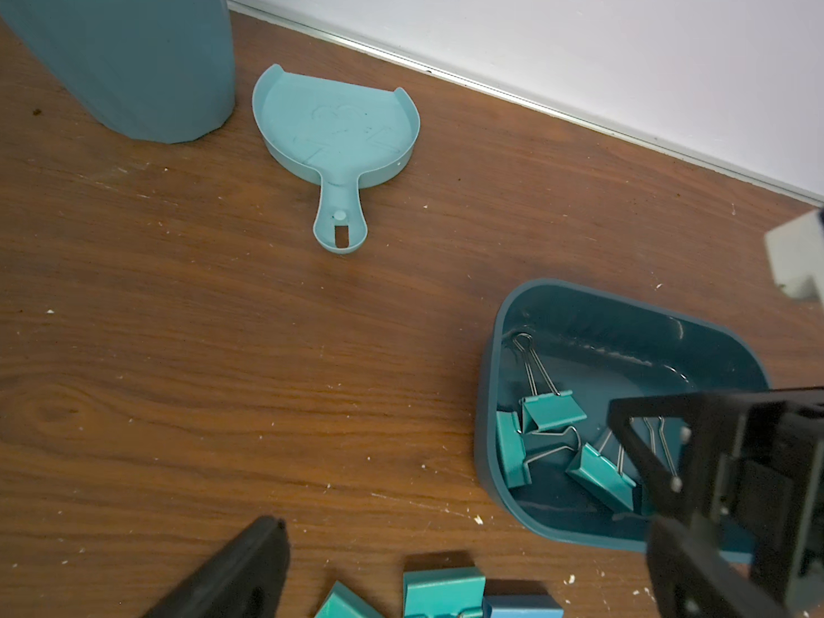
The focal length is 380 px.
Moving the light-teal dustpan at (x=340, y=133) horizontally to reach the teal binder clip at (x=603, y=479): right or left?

right

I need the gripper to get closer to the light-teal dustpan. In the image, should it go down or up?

up

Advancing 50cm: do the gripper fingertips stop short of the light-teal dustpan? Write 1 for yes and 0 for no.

0

